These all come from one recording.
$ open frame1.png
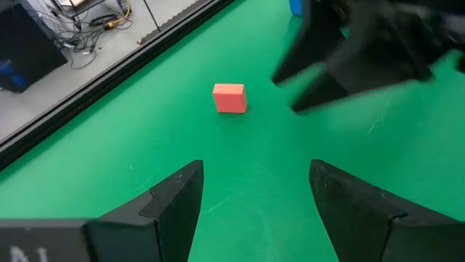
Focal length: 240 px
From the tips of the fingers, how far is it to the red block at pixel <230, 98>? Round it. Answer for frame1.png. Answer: about 6 inches
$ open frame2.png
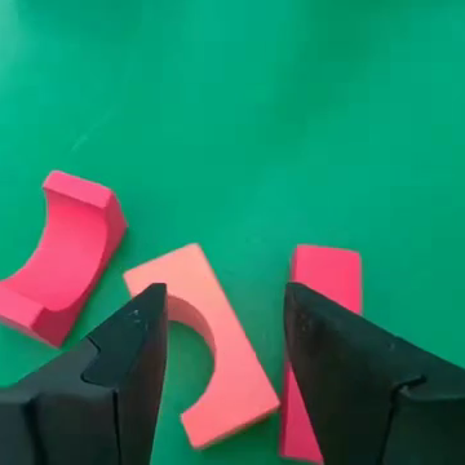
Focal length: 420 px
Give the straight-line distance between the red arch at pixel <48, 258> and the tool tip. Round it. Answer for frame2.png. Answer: about 4 inches
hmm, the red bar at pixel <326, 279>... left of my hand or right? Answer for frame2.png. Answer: right
